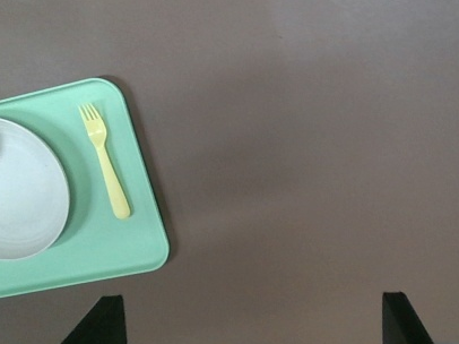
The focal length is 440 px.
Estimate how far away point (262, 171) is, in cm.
55.8
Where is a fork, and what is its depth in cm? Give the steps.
Location: (95, 126)
Edge pixels: (87, 104), (125, 217)
Size in the image = √((125 − 87)² + (217 − 104)²) = 119 px
Real size ≈ 15.4 cm
Distance from the camera = focal length × real size ÷ size in the image = 440 × 15.4 ÷ 119 = 56.9 cm
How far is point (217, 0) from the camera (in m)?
0.51
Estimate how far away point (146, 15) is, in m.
0.52
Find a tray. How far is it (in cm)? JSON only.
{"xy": [97, 246], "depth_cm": 59.4}
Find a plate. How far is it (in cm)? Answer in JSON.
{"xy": [23, 212], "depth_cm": 58.6}
